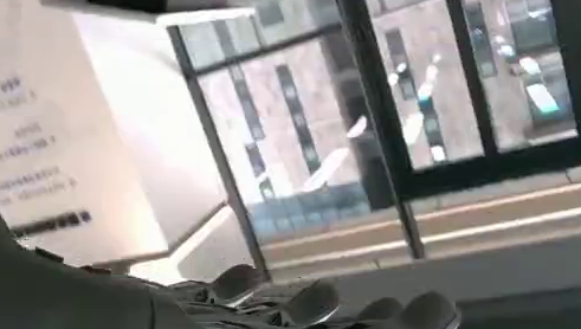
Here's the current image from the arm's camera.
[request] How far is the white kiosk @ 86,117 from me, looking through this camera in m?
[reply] approximately 2.95 m
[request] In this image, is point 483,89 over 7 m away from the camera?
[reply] no
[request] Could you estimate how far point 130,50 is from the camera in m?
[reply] approximately 3.07 m
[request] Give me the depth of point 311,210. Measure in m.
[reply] approximately 3.52 m
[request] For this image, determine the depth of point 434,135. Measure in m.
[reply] approximately 3.13 m
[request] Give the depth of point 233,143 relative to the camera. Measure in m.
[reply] approximately 3.54 m
